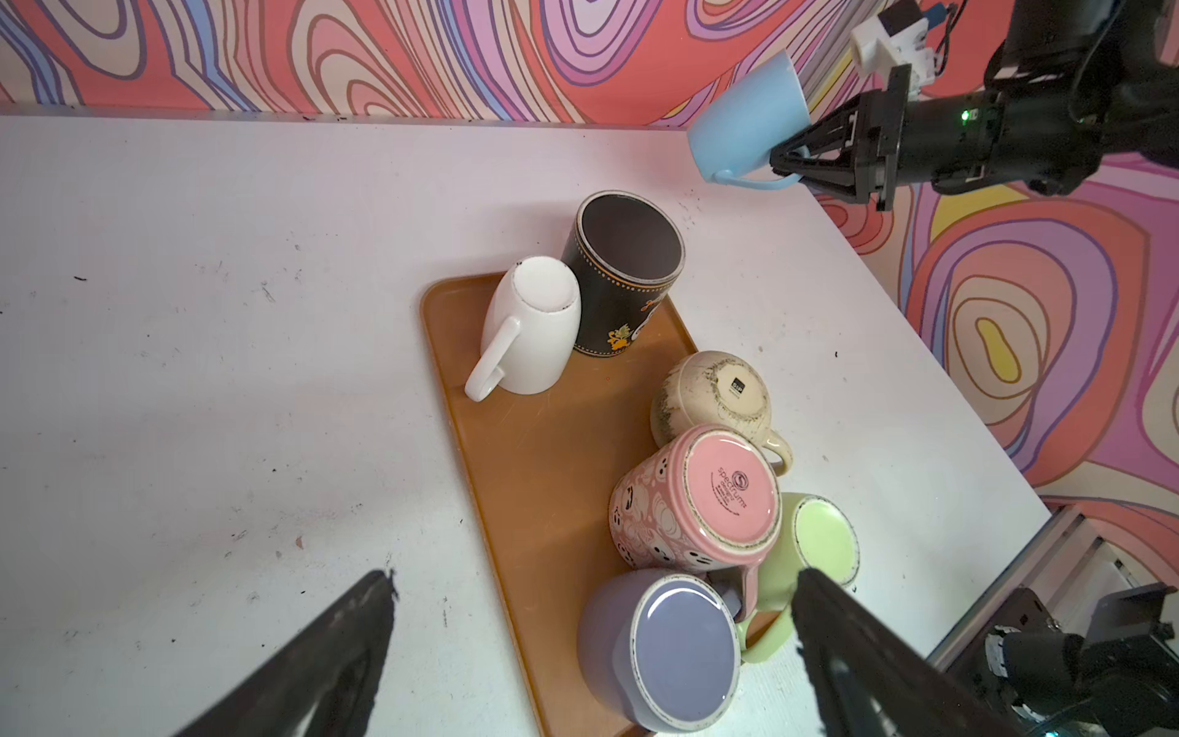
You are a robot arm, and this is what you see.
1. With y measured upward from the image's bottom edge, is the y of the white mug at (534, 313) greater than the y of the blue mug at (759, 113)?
no
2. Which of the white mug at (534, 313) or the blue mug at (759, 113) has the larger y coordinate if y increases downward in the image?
the white mug
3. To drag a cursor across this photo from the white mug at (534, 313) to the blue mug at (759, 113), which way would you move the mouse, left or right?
right
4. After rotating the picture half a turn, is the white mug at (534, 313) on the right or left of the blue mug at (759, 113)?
right
